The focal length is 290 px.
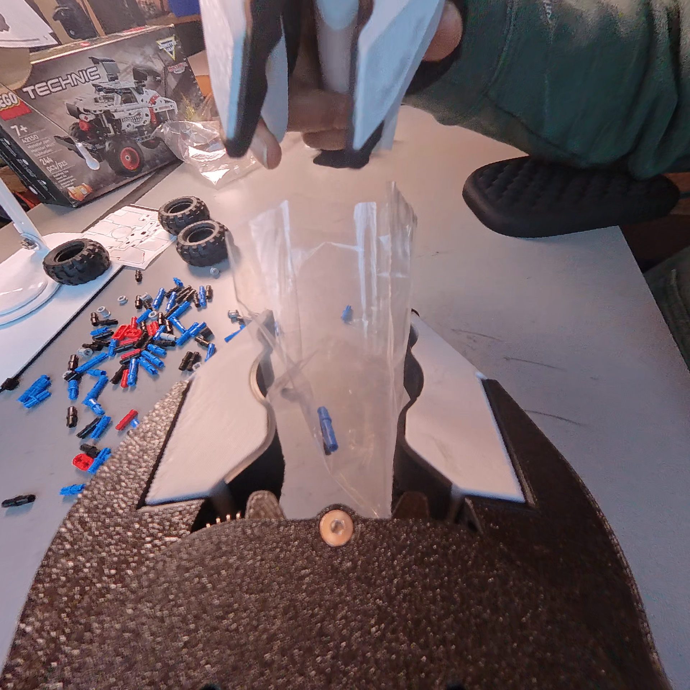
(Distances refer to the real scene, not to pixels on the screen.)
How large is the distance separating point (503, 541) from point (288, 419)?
15.6 centimetres

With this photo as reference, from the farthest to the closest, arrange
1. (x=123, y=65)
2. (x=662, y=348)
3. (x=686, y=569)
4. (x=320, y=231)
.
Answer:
(x=123, y=65) > (x=320, y=231) > (x=662, y=348) > (x=686, y=569)

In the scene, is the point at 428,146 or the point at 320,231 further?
the point at 428,146

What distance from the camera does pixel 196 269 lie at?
0.304m

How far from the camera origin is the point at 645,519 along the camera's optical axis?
141 millimetres

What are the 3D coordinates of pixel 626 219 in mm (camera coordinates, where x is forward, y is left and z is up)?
(265, -258, 115)

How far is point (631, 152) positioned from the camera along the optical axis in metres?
0.269

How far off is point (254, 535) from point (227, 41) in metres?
0.118

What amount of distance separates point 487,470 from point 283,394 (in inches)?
6.21

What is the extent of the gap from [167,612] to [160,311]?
0.927 ft

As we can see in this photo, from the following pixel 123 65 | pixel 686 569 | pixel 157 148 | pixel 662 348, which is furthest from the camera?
pixel 157 148

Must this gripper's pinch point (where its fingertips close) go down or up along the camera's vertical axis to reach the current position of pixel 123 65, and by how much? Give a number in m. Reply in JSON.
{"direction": "up", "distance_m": 0.363}

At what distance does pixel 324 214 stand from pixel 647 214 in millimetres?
310

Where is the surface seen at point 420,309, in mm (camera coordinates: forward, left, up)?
(238, -62, 29)

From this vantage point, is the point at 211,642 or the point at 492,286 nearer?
the point at 211,642

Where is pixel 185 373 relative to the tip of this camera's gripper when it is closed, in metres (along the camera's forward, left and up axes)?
(0.073, 0.124, -0.037)

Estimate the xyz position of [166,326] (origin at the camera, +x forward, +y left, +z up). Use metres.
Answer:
(0.254, 0.156, 0.017)

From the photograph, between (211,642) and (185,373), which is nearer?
(211,642)

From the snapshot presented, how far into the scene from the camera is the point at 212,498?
0.199 feet

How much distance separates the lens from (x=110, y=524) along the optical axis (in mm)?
56

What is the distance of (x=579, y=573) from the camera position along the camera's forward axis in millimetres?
50

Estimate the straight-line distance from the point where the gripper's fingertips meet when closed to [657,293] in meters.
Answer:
0.264

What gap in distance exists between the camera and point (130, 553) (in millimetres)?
52

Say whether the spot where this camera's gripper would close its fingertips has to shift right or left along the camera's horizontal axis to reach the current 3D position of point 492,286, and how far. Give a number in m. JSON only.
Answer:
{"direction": "right", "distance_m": 0.124}

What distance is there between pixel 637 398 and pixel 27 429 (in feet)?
1.349

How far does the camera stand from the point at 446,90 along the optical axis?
0.651ft

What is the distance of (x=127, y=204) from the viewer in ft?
1.354
